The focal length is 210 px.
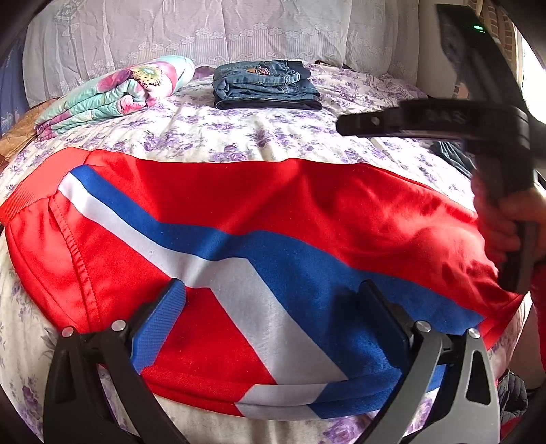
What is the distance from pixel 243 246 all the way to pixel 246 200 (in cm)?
3.9

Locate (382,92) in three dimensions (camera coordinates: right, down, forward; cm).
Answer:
(45.7, -54.1, 65.1)

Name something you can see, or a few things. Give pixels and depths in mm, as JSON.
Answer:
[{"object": "bed", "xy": [239, 137], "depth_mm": 273}]

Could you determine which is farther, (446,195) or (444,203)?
(446,195)

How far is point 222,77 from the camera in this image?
1.159 feet

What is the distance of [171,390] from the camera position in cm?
6.2

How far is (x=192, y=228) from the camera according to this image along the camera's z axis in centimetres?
13.4

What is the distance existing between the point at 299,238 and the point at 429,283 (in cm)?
9.7

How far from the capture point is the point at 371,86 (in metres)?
0.654

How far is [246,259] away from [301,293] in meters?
0.036

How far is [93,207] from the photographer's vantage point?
109mm

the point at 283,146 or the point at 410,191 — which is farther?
the point at 283,146

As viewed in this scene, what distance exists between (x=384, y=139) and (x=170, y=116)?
427 mm

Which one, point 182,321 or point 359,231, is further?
point 359,231

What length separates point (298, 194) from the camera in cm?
15.4

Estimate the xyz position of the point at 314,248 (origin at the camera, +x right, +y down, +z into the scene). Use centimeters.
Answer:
(2.6, 1.5, 12.6)

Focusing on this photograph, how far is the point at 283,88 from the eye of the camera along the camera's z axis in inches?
15.70

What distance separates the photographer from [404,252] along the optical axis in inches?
5.06
